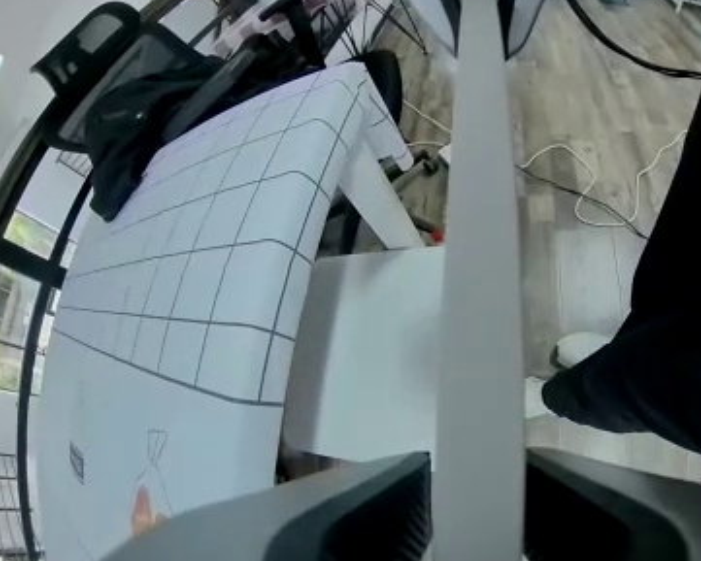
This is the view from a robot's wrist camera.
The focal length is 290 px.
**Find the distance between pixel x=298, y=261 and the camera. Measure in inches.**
9.9 inches

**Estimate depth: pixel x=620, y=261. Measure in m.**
0.670 meters

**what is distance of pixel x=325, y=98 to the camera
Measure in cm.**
30.9 centimeters

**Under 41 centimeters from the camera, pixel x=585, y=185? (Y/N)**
N

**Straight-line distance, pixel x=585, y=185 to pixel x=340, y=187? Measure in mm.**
946 millimeters

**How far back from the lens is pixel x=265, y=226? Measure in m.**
0.261 meters

